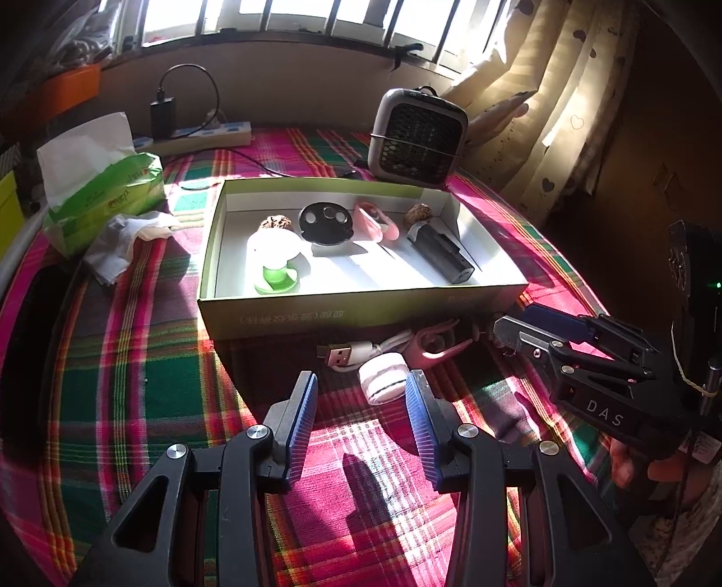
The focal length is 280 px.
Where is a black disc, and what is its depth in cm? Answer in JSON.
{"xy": [326, 221], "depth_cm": 22.1}
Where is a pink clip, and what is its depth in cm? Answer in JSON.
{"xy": [375, 221], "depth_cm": 23.6}
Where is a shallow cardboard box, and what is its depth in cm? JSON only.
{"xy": [316, 312], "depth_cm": 15.2}
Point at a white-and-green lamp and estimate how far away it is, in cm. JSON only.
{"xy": [274, 258], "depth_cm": 16.5}
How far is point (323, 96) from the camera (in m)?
0.476
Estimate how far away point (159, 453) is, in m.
0.101
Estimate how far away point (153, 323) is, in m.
0.145
